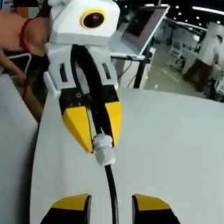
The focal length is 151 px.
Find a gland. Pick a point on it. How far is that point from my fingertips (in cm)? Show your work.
Where the fingertips would meet: pixel (109, 192), depth ≈ 12.5 cm
Gland: pixel (103, 147), depth ≈ 13.3 cm
Forward = object depth - fingertip depth = 13.3 - 12.5 = 0.8 cm
Right of the fingertips ≈ -0.5 cm
Down from the fingertips ≈ -4.0 cm
Distance = √(forward² + right² + down²) = √(0.8² + (-0.5)² + (-4.0)²) = 4.1 cm
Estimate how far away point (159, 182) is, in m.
0.304
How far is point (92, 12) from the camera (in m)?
0.118
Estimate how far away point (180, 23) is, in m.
4.144
